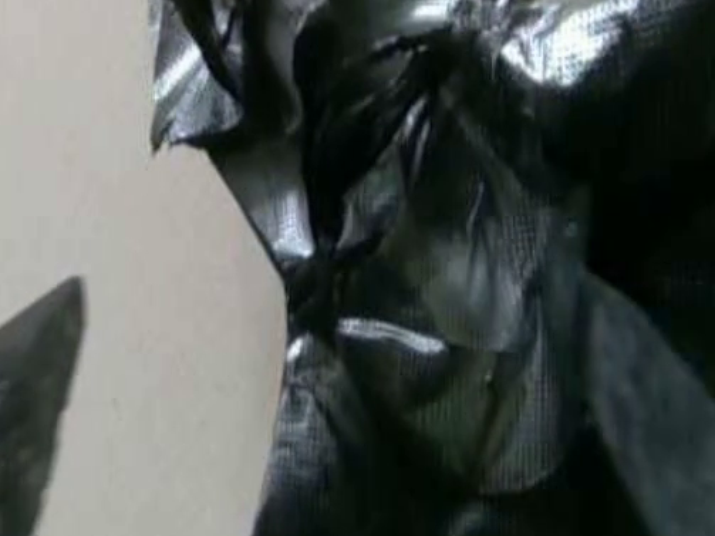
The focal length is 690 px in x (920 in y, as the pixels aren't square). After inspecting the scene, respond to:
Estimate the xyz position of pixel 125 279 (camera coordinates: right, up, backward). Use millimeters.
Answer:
(-70, -3, -201)

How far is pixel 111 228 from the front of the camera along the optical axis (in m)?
0.201

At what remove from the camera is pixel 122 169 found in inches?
7.73

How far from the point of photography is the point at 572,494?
109mm

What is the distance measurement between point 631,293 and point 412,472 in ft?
0.129

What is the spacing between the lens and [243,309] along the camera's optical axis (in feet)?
0.596

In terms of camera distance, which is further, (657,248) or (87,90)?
(87,90)

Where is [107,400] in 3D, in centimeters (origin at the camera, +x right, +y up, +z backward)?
(-7.9, -3.2, -21.2)

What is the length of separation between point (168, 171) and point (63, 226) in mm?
49

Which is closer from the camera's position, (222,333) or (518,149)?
(518,149)

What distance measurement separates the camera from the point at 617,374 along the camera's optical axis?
9.7 centimetres

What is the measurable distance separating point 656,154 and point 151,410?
0.500 feet

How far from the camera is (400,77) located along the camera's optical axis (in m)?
0.107

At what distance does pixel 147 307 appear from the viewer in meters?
0.198

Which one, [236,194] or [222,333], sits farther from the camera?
[222,333]

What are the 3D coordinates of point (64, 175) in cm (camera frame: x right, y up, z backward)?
(-9.3, 2.2, -20.8)

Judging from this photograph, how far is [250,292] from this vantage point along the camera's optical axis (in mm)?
180

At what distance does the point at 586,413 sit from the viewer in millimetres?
105

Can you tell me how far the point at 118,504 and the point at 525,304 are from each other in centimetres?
15.7

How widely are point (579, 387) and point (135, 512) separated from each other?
15.4cm
